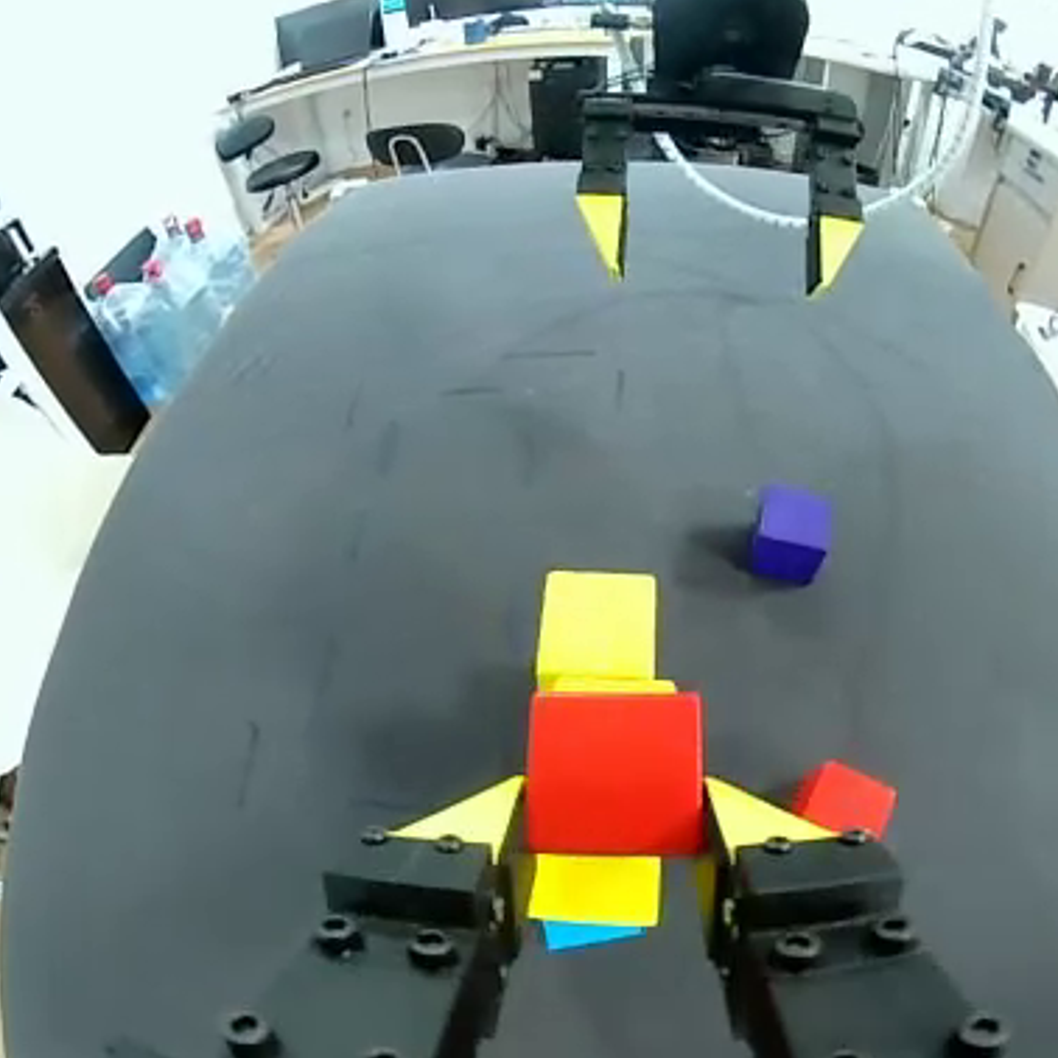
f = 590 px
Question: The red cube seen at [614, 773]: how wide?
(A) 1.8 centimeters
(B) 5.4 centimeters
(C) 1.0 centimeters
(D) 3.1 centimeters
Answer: (D)

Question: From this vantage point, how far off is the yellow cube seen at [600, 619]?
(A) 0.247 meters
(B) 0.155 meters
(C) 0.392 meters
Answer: (B)

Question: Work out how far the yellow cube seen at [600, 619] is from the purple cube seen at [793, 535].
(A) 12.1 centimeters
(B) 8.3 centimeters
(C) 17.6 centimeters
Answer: (A)

